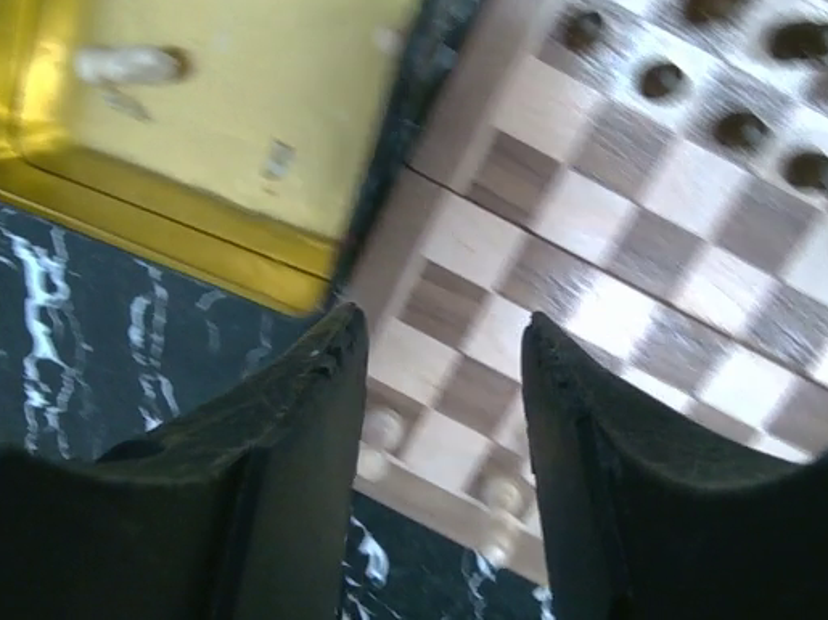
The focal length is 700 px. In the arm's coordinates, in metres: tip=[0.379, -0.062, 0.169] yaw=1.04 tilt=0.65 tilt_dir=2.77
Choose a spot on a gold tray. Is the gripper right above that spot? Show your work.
Gold tray: at (201, 169)
Spot straight below the gripper: (485, 212)
Offset right in the picture ≈ -0.126 m
Offset up in the picture ≈ 0.012 m
Picture right, in the arm's axes = (cos(yaw), sin(yaw)) = (cos(1.04), sin(1.04)) = (0.506, 0.862)
Picture up, in the arm's axes = (-sin(yaw), cos(yaw)) = (-0.862, 0.506)
Move = offset right × picture right + offset up × picture up = -0.126 × (0.506, 0.862) + 0.012 × (-0.862, 0.506) = (-0.074, -0.103) m
Target = tip + move = (0.379, -0.062) + (-0.074, -0.103) = (0.305, -0.165) m
Length of the move = √((-0.074)² + (-0.103)²) = 0.127 m
Lined up (within 0.02 m)? 0.127 ≥ 0.02, so no
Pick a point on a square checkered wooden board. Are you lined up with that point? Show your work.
Square checkered wooden board: at (769, 314)
Spot straight below the gripper: (485, 212)
Offset right in the picture ≈ 0.110 m
Offset up in the picture ≈ -0.037 m
Picture right, in the arm's axes = (cos(yaw), sin(yaw)) = (cos(1.04), sin(1.04)) = (0.506, 0.862)
Picture up, in the arm's axes = (-sin(yaw), cos(yaw)) = (-0.862, 0.506)
Move = offset right × picture right + offset up × picture up = 0.110 × (0.506, 0.862) + (-0.037) × (-0.862, 0.506) = (0.088, 0.076) m
Target = tip + move = (0.379, -0.062) + (0.088, 0.076) = (0.467, 0.014) m
Length of the move = √(0.088² + 0.076²) = 0.116 m
Lined up (within 0.02 m)? 0.116 ≥ 0.02, so no
